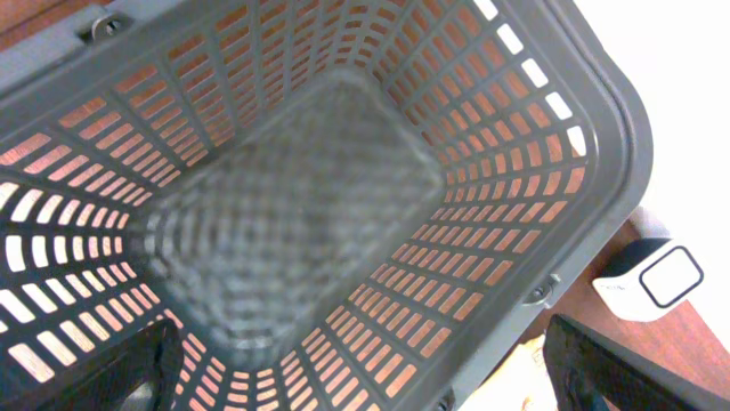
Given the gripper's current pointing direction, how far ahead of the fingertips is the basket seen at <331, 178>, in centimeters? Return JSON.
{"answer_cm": 36.6}
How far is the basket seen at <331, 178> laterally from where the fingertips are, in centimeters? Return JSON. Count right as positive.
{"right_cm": -4.4}
